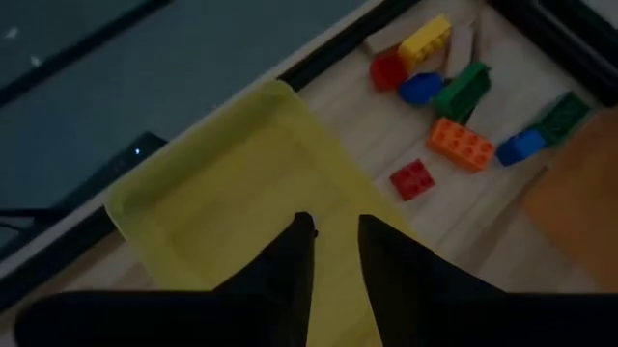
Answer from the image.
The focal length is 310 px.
**Question:** what is distance of the spot at (509, 153) to the camera
**Answer:** approx. 33.5 cm

**Question:** what is distance of the spot at (120, 241) to the camera
**Answer:** approx. 30.7 cm

**Question:** what is distance of the spot at (185, 256) to the camera
**Answer:** approx. 30.7 cm

**Question:** what is distance of the spot at (562, 258) to the camera
**Answer:** approx. 32.6 cm

**Question:** what is distance of the spot at (571, 193) to the camera
**Answer:** approx. 34.0 cm

**Question:** what is distance of the spot at (539, 126) to the camera
**Answer:** approx. 33.9 cm

